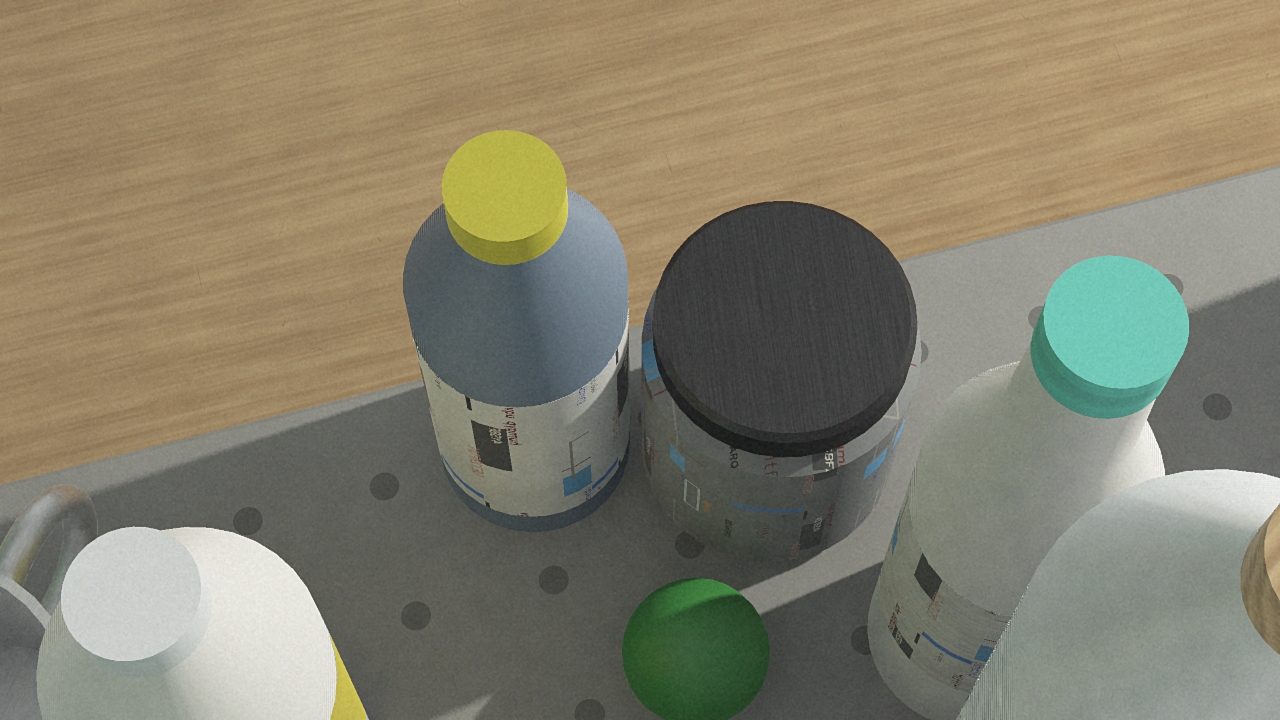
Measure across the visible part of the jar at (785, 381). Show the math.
True size ≈ 7.5 cm
Edges: (641, 381), (916, 381)
Size in the image = 916 − 641 = 275 px
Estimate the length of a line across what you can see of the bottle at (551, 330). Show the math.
True size ≈ 5.8 cm
Edges: (412, 332), (628, 329)
Size in the image = √((628 − 412)² + (332 − 329)²) = 216 px
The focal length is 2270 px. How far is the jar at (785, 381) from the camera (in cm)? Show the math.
Distance from the camera = focal length × true size ÷ size in the image = 2270 × 7.5 ÷ 275 = 61.9 cm
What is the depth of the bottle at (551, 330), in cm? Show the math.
Distance from the camera = focal length × true size ÷ size in the image = 2270 × 5.8 ÷ 216 = 61.0 cm
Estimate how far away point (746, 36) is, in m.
1.66
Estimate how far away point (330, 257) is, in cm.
158.7
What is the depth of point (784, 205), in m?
0.62
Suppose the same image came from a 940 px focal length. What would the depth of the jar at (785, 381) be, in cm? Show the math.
Distance from the camera = focal length × true size ÷ size in the image = 940 × 7.5 ÷ 275 = 25.6 cm
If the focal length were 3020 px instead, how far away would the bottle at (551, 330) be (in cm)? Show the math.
Distance from the camera = focal length × true size ÷ size in the image = 3020 × 5.8 ÷ 216 = 81.1 cm
